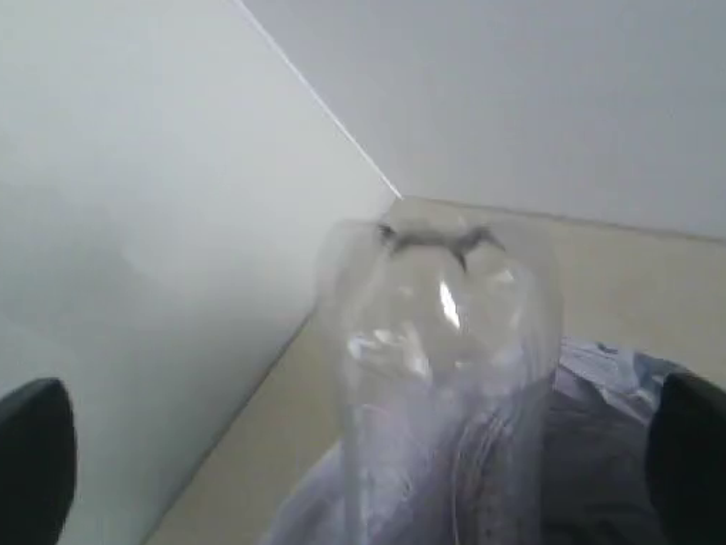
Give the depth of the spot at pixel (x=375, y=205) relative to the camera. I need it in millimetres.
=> Around 872 millimetres.
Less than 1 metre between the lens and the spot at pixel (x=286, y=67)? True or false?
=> True.
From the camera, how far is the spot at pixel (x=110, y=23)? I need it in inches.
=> Around 25 inches.
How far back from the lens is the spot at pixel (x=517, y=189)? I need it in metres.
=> Around 0.71 metres.
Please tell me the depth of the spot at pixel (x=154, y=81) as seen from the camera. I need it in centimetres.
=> Around 67 centimetres.
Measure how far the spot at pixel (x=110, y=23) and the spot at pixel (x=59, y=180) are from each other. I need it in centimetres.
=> Around 15 centimetres.
